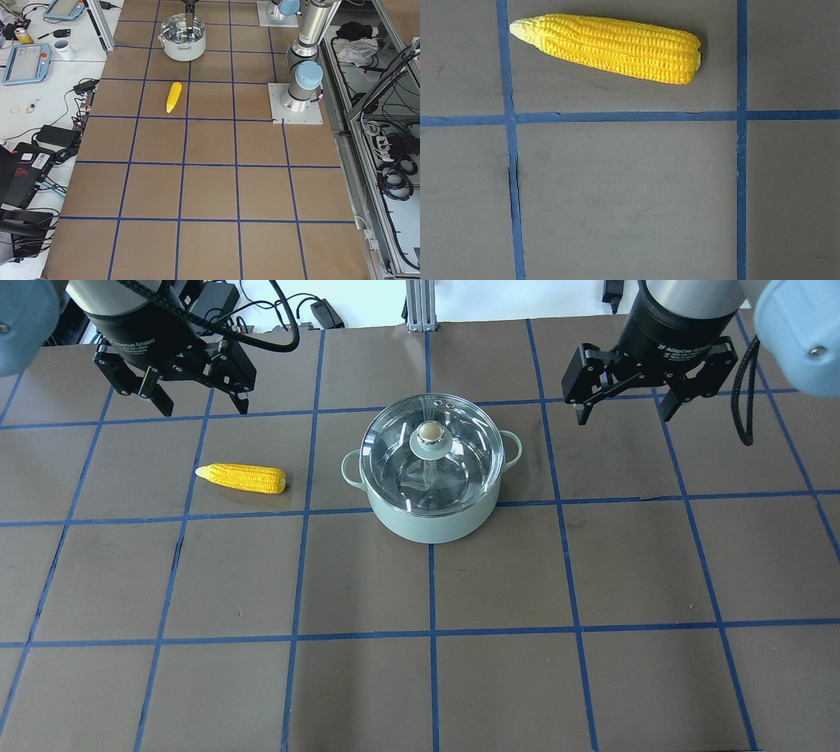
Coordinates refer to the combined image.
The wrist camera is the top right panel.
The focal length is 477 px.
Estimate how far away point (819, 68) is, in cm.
47.6
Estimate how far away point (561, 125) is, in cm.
49.3
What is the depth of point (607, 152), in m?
0.495
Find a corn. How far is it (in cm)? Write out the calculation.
Pixel: (610, 47)
Edge pixels: (509, 26), (701, 62)
Apparent span = √((701 - 509)² + (62 - 26)²) = 195 px
Physical span ≈ 18.6 cm
Distance from the camera = focal length × physical span / apparent span = 477 × 18.6 / 195 = 45.5 cm
